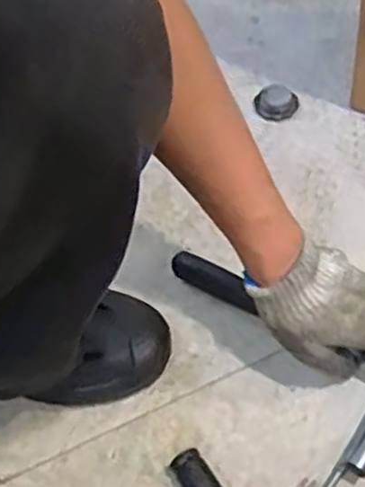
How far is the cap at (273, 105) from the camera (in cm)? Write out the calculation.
Edge pixels: (253, 102), (299, 102)
Real size ≈ 5.2 cm
Apparent size = 299 - 253 = 46 px
Focal length ≈ 720 px
Depth = focal length × real size / apparent size = 720 × 5.2 / 46 = 81.4 cm
